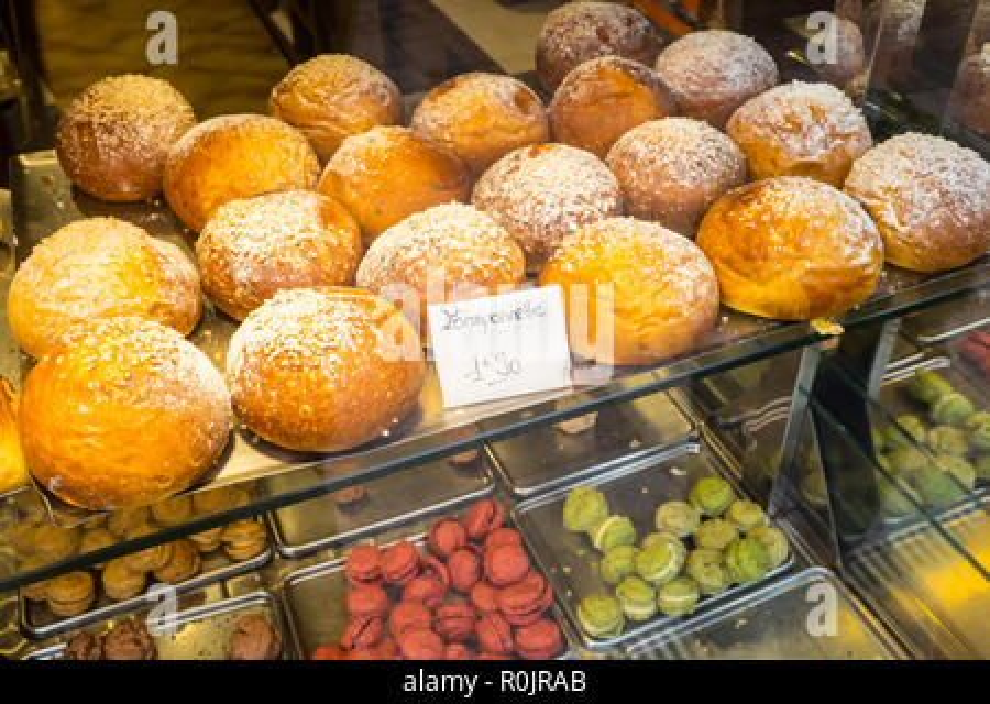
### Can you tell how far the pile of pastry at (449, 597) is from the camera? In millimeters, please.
894 millimeters.

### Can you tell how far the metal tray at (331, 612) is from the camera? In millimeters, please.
890 millimeters.

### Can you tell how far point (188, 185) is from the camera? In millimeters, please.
877 millimeters.

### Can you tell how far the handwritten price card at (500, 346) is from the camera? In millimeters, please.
751 millimeters.

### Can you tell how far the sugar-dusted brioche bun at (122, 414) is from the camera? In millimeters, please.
684 millimeters.

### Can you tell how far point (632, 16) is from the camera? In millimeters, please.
1022 millimeters.

